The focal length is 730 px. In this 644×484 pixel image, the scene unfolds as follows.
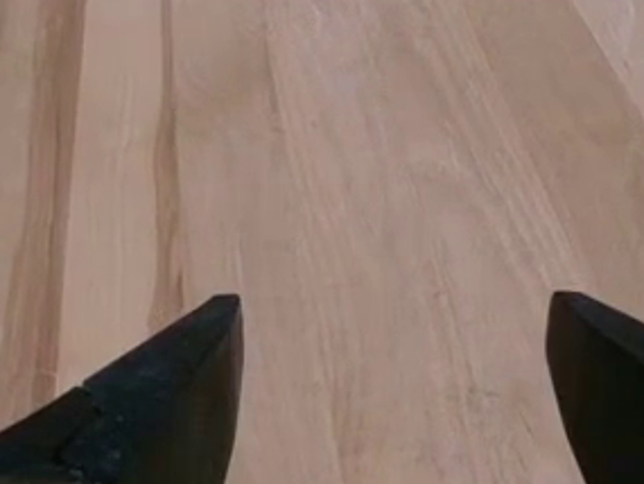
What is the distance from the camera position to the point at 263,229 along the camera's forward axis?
0.923 feet

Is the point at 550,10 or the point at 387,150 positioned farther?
the point at 550,10

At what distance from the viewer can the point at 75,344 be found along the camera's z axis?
0.27 meters

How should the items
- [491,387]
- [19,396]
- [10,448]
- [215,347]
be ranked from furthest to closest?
1. [19,396]
2. [491,387]
3. [215,347]
4. [10,448]

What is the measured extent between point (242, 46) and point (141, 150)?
73 mm

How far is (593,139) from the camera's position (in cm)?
28.0

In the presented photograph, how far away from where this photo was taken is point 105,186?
0.31m

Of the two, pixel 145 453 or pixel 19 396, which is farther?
pixel 19 396

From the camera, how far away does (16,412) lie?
0.833 feet

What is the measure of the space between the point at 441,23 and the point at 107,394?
29.3 cm

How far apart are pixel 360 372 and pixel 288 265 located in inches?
1.99

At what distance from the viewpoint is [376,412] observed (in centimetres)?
23.3

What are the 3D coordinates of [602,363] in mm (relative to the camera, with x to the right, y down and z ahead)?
(34, 14, 89)

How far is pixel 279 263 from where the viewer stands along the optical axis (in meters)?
0.27

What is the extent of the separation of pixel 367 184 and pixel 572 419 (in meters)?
0.19

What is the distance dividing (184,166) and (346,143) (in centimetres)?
6.9

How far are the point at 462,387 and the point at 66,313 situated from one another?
0.15m

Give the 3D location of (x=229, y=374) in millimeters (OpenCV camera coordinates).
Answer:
(-12, 17, 95)

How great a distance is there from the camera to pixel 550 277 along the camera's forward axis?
0.819ft

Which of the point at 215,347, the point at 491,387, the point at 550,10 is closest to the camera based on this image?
the point at 215,347

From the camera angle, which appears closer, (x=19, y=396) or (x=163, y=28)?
(x=19, y=396)

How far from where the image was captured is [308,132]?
306 millimetres

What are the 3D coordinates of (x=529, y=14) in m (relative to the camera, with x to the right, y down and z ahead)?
(0.094, -0.103, 0.325)
